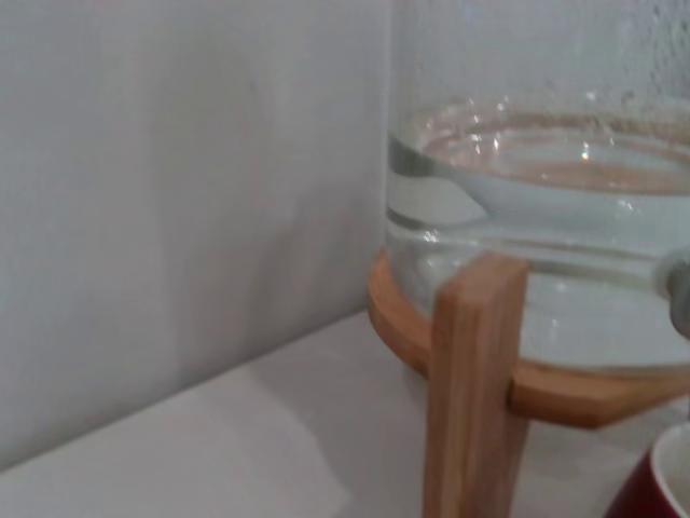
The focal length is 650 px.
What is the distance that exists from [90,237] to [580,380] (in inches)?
9.18

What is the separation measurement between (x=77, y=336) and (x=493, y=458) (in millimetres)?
221

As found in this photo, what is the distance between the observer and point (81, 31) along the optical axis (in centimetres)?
28.6

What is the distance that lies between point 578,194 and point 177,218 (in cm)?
22.2

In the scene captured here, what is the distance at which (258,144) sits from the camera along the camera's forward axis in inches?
14.69

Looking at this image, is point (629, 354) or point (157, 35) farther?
point (157, 35)

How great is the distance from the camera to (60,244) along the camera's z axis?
12.36 inches

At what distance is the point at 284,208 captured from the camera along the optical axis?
0.403m

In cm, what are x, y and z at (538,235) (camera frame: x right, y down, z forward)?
(6.3, -0.8, 20.6)

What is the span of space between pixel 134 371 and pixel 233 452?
78mm

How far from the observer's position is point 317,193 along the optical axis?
0.418 m

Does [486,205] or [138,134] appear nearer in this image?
[486,205]

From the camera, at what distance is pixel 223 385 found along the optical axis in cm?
38.2

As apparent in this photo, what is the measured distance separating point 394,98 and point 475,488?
284 millimetres

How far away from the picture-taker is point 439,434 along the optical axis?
0.196 metres

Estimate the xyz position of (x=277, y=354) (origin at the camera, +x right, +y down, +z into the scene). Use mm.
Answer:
(-38, 58, 412)

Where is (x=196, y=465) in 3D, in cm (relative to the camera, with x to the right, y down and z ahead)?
(-6.9, 10.0, 32.5)

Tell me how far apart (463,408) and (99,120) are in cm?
21.5

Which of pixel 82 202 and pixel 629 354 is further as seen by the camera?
pixel 82 202

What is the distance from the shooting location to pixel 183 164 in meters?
0.344

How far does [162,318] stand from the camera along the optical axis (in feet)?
1.209
